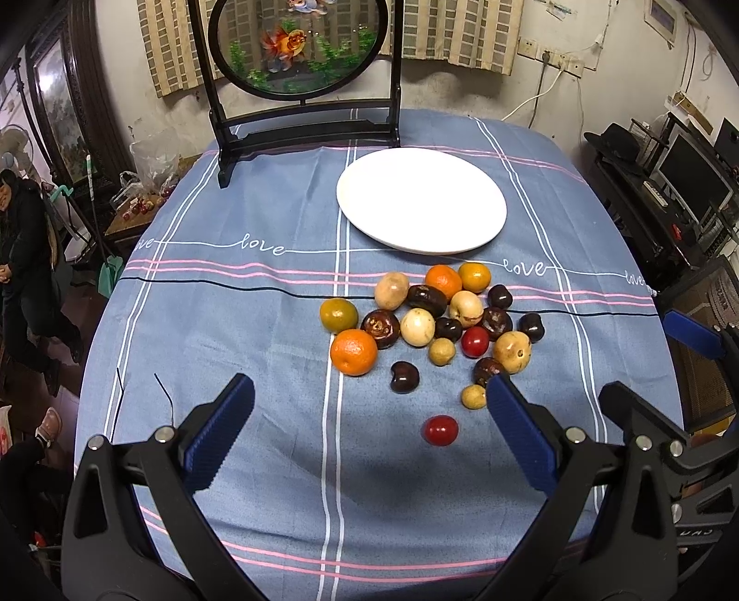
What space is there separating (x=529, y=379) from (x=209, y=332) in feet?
1.232

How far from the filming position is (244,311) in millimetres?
319

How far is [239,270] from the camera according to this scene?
35.0 centimetres

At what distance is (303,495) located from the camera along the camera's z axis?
210mm

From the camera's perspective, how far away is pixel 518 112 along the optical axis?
91.3 centimetres

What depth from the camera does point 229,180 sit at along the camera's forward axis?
1.531ft

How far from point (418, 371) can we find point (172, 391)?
0.284 metres

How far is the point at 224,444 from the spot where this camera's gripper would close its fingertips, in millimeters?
74

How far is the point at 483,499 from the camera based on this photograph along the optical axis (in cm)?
20.2

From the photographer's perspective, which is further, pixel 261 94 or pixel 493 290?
pixel 261 94

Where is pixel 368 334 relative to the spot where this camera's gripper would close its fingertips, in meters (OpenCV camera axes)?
(0.000, 0.008, 0.163)

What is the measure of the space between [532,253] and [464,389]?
236 mm

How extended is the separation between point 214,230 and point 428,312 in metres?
0.346

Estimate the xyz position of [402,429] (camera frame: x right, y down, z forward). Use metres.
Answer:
(0.033, 0.131, 0.250)

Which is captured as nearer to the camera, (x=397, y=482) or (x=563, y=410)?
(x=397, y=482)

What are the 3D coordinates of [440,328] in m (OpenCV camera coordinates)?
(0.076, 0.038, 0.291)

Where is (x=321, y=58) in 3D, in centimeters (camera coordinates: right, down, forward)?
(-8.2, -40.1, 35.9)

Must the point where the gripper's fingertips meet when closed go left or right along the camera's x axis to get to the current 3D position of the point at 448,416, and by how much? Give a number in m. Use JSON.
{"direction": "right", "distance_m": 0.076}

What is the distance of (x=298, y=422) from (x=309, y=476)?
0.185 feet

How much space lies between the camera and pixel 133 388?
0.838 feet

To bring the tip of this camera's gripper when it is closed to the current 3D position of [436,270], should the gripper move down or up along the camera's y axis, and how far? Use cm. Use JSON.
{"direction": "up", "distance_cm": 6.0}

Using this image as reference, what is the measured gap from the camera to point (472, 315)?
11.26 inches

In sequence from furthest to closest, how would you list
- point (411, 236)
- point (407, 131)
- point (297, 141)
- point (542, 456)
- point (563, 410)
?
point (407, 131), point (297, 141), point (411, 236), point (563, 410), point (542, 456)

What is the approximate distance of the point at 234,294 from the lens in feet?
1.086

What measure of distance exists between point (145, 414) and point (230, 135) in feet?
1.715

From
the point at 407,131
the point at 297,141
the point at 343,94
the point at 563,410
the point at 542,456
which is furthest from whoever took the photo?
the point at 343,94
